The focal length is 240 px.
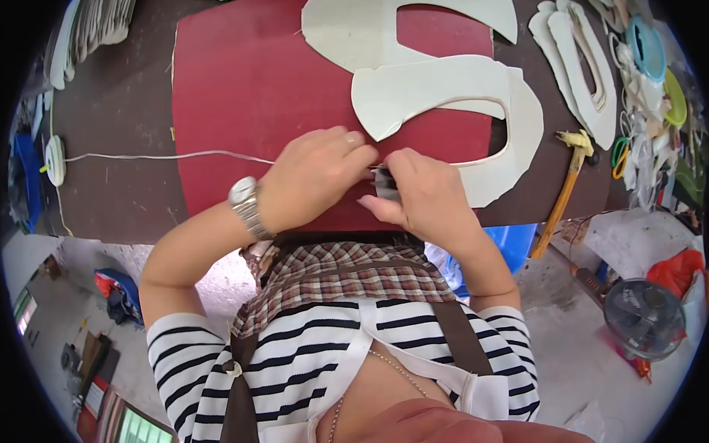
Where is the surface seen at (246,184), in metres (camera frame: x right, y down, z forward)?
(-0.101, -0.035, 0.203)

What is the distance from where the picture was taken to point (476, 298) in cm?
33.4

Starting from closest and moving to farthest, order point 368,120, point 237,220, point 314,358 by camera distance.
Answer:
1. point 314,358
2. point 237,220
3. point 368,120

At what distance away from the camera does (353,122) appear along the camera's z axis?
0.228 metres

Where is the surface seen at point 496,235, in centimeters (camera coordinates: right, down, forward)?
(76.1, 7.9, 110.2)

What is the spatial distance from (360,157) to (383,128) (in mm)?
48

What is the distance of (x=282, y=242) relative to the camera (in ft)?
1.318

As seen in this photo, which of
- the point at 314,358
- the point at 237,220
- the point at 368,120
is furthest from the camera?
the point at 368,120

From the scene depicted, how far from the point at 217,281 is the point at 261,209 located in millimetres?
1265

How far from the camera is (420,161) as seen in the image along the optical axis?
22.0 centimetres

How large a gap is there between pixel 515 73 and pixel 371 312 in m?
0.342

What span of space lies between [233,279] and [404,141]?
1284mm

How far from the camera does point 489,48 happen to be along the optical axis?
0.196 m

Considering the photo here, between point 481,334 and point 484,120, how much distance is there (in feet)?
0.811

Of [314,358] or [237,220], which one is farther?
[237,220]

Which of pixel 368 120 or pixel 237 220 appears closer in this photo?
pixel 237 220

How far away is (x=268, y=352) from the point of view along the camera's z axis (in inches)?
6.88

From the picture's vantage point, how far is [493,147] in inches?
10.04

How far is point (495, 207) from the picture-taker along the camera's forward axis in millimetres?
283

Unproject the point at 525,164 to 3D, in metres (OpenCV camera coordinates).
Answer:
(0.243, -0.081, 0.264)

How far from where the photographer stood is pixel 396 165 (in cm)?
21.8

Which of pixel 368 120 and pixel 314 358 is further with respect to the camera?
pixel 368 120

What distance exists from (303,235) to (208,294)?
4.136ft
